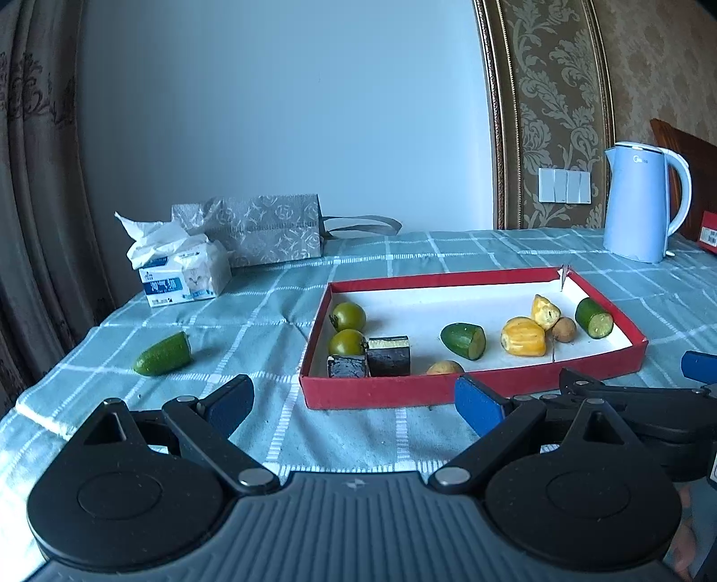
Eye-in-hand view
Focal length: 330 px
Can you estimate how far the checked tablecloth at 251,314 is from the red tray at 381,392? (Unit: metres) No need to be exact.
Answer:
0.25
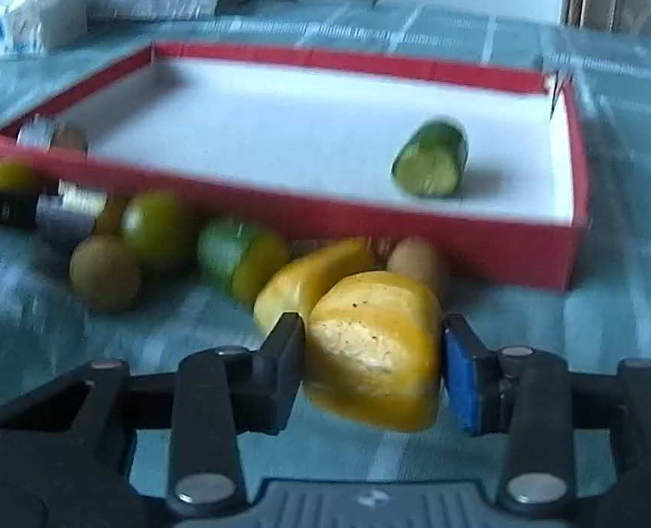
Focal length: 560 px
Can you estimate how far the point at 178,389 is from the yellow fruit chunk at 377,351? (Unit: metres) No need to be exact.
Answer:
0.05
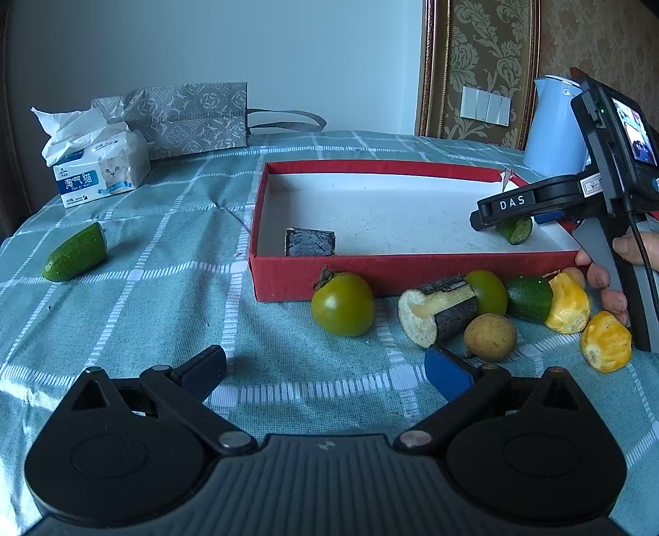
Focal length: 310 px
Can you estimate how far the point at 253,135 is from the checked tablecloth at 165,248? (Unit: metres) No need to be exact.
Answer:
0.42
